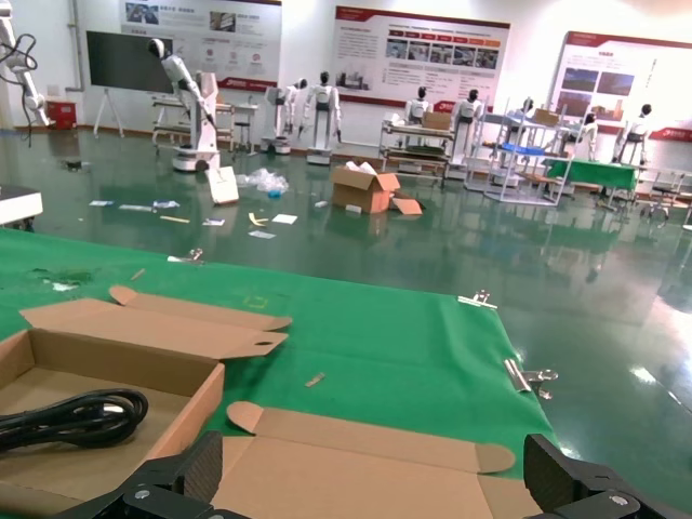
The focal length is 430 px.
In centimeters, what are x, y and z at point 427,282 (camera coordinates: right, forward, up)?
(54.3, 290.7, -13.9)

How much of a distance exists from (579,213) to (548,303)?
322.6cm

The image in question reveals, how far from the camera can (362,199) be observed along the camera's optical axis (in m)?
4.374

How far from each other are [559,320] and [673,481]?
1.230 metres

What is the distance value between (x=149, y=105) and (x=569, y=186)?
6.481 meters

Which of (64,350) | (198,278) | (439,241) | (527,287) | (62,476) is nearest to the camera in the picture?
(62,476)

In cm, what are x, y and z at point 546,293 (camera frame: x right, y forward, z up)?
(137.5, 292.6, -21.6)

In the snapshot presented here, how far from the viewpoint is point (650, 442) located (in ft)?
5.170

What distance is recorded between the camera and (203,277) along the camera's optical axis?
0.799 m

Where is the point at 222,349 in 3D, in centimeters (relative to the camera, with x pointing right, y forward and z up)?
(-14.9, 50.1, -10.4)

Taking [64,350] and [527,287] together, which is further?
[527,287]

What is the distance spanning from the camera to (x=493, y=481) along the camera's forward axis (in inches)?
15.63

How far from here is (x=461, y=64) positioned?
6.088m

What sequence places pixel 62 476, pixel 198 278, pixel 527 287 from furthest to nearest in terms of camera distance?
pixel 527 287 > pixel 198 278 > pixel 62 476

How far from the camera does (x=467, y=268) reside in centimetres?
322.5

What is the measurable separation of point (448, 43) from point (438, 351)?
6.432 meters

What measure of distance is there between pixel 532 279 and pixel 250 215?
245.8 centimetres

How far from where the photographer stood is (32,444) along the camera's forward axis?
392 mm

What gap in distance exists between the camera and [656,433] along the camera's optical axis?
5.370 ft

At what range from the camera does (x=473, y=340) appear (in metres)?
0.666

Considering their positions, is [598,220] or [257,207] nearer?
[257,207]

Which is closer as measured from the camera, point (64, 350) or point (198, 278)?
point (64, 350)

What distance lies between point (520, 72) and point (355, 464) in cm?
674.1
